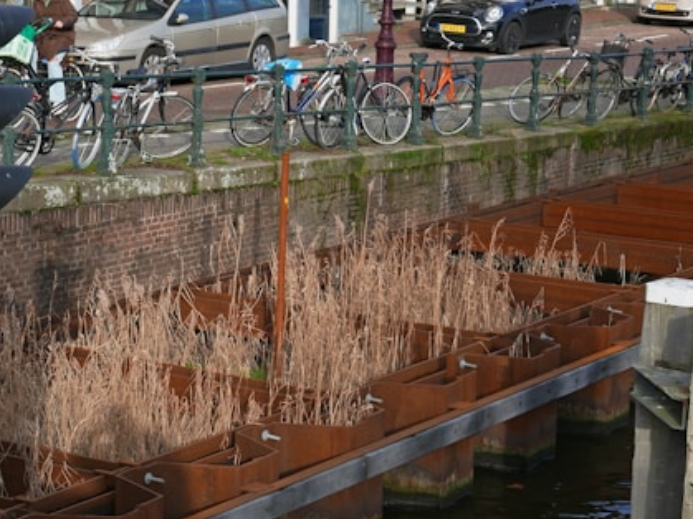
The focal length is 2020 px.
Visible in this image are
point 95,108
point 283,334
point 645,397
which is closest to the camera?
point 645,397

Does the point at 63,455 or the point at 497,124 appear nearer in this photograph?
the point at 63,455

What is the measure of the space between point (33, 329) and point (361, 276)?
7.99 ft

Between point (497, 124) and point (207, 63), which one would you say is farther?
point (207, 63)

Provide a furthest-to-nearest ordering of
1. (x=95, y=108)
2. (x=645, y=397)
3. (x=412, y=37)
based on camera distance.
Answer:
(x=412, y=37) → (x=95, y=108) → (x=645, y=397)

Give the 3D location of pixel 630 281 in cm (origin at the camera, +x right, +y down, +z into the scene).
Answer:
(247, 19, 1764)

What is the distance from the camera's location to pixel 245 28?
26338mm

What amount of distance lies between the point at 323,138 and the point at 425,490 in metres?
5.68

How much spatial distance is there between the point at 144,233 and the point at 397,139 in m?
3.79

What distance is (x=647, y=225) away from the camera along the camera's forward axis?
18504 millimetres

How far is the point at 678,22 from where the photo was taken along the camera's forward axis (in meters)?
40.8

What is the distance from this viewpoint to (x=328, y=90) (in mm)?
18194

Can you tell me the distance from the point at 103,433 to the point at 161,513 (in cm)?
181

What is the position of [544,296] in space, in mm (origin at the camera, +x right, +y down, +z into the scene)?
(1535, 288, 15684)

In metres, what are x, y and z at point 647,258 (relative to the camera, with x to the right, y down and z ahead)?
(2.55, -0.01, 17.22)

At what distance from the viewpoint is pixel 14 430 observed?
1171 cm

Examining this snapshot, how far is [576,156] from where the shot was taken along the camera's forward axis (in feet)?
68.0

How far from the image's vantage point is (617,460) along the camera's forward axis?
14.3m

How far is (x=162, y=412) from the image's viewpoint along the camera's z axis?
464 inches

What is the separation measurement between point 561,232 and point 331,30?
59.0 feet

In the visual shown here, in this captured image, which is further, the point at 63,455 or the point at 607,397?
the point at 607,397

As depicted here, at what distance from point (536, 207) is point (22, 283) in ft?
19.6

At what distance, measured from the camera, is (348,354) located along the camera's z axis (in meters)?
13.3
